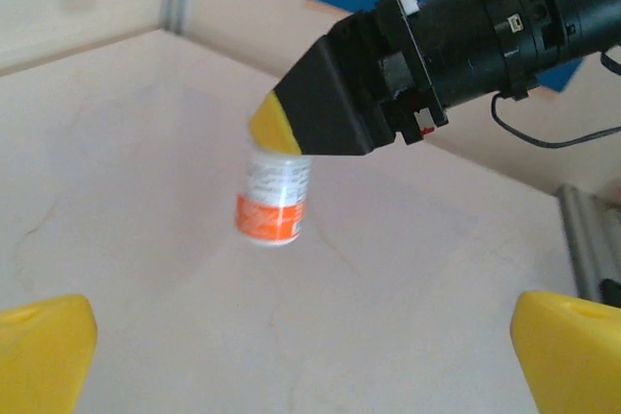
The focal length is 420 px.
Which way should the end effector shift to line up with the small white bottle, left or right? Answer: Should be left.
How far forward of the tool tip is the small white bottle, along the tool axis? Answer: The small white bottle is 5.5 inches ahead.
